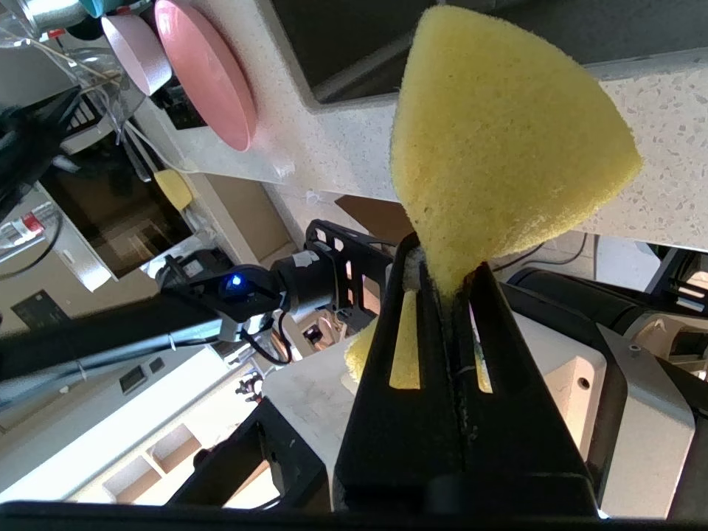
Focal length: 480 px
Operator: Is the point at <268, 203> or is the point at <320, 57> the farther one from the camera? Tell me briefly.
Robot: The point at <268, 203> is more distant.
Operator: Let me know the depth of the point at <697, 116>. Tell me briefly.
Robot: 20.9 centimeters, roughly.
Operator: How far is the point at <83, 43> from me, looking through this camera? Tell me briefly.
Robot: It's 106.1 centimeters away.
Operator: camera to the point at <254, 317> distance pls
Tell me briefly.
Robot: Somewhere near 63.6 centimeters.
